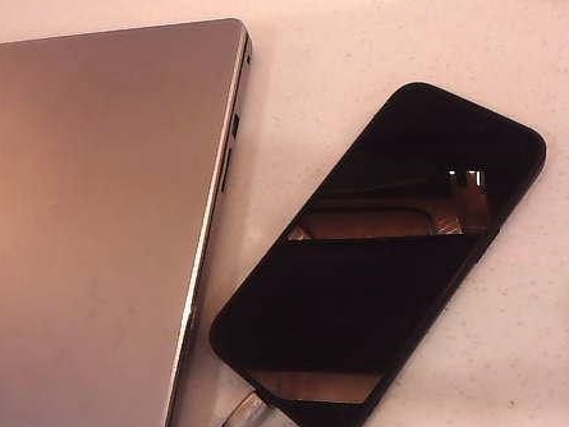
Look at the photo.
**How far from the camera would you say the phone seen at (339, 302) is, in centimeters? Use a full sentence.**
From the lens, the phone seen at (339, 302) is about 25.1 centimeters away.

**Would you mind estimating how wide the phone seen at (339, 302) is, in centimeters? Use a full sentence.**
The span of the phone seen at (339, 302) from edge to edge is 8.1 centimeters.

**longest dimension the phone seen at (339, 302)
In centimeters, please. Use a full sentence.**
Lengthwise, the phone seen at (339, 302) comes in at around 16.4 centimeters.

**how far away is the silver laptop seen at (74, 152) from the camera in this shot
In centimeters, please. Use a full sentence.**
From the lens, the silver laptop seen at (74, 152) is about 30.7 centimeters away.

